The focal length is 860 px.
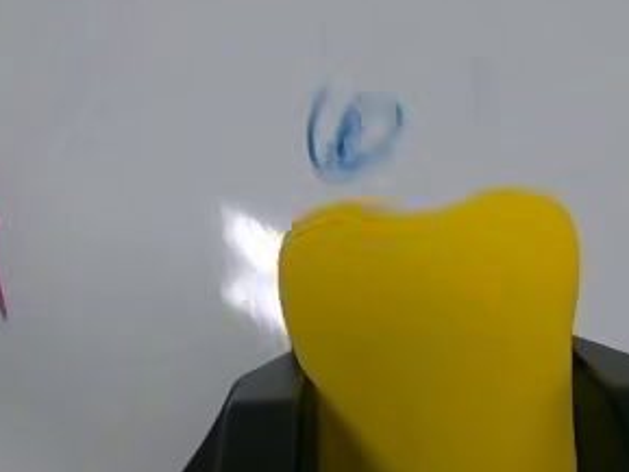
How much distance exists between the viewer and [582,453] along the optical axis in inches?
3.33

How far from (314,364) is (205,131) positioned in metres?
0.120

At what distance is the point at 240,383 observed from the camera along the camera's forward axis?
89 mm

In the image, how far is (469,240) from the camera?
87 mm

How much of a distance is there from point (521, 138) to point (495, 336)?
9.7cm

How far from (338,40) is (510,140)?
0.047 m

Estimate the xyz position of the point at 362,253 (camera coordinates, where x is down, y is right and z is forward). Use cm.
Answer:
(0.2, 0.5, 8.8)

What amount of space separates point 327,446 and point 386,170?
103 mm

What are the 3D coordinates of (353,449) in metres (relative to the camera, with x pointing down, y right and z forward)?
(0.021, 0.004, 0.085)

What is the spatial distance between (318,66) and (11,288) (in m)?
0.087

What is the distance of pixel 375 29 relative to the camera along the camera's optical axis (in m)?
0.193

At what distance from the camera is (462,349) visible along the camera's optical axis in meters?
0.084

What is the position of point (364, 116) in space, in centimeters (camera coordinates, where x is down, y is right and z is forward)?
(-2.5, 1.1, 18.7)

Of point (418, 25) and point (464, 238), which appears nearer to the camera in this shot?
point (464, 238)

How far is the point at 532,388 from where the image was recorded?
0.084 metres

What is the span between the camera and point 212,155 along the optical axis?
0.196m

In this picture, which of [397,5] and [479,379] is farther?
[397,5]

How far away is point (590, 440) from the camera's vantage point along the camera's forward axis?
0.082m

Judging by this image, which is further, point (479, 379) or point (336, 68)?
point (336, 68)

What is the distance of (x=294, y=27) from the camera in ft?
0.655
